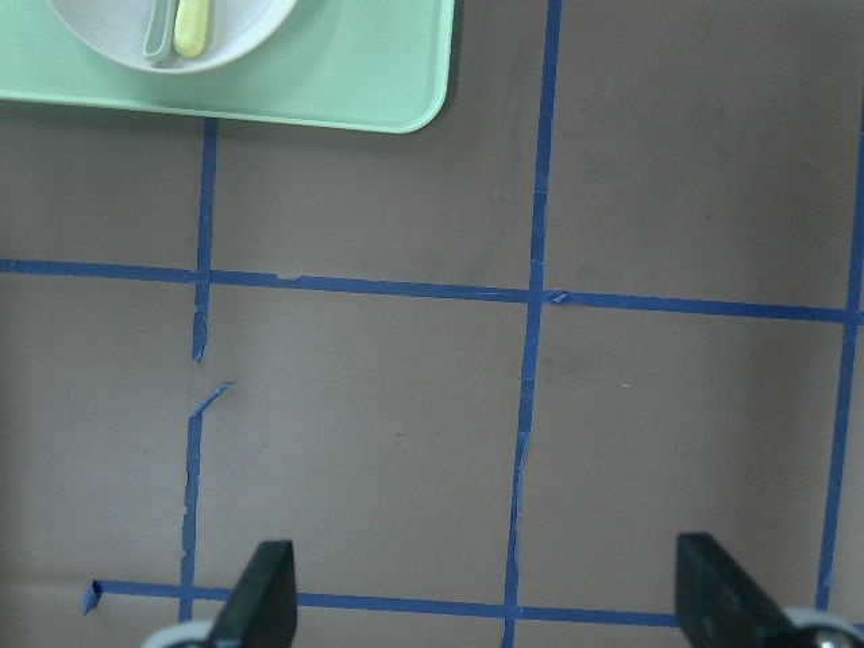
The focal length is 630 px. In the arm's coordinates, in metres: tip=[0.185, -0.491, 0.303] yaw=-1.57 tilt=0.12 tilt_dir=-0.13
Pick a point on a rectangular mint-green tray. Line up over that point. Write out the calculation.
Rectangular mint-green tray: at (348, 64)
Going straight down, the gripper lands at: (449, 411)
Error right in the picture ≈ -0.066 m
Error up in the picture ≈ 0.253 m
Picture right, in the arm's axes = (cos(yaw), sin(yaw)) = (cos(-1.57), sin(-1.57)) = (0.001, -1.000)
Picture up, in the arm's axes = (-sin(yaw), cos(yaw)) = (1.000, 0.001)
Move = error right * picture right + error up * picture up = -0.066 * (0.001, -1.000) + 0.253 * (1.000, 0.001) = (0.253, 0.066) m
Target = tip + move = (0.185, -0.491) + (0.253, 0.066) = (0.438, -0.425) m
Distance to move = sqrt(0.253^2 + 0.066^2) = 0.261 m
Lined up to begin with (within 0.02 m)? 0.261 >= 0.02, so no
